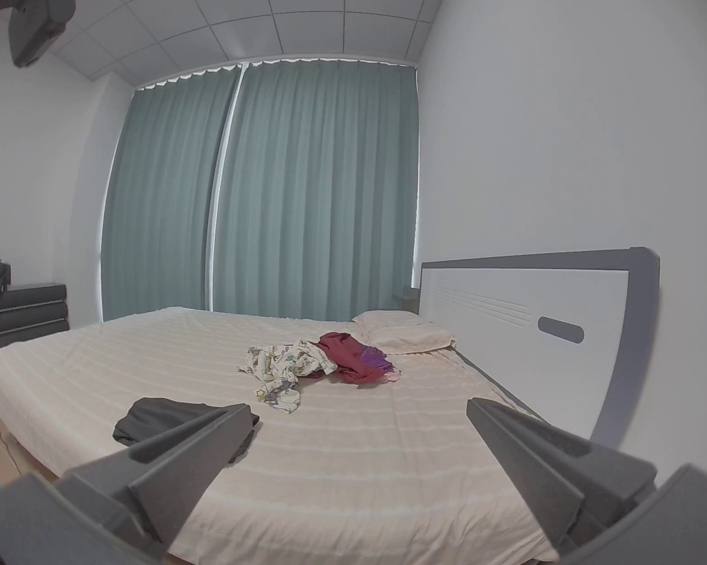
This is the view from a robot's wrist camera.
- I need to know: is pixel <438, 444> nearer the camera than pixel <162, 191> is?
- yes
- How far away from the viewer does pixel <471, 265> sit?
- 978 millimeters
- How much extra depth does pixel <192, 300> have over pixel <316, 332>?
- 585 millimeters
- Which is the more distant of pixel <520, 376> and pixel <456, 246>?
- pixel <456, 246>
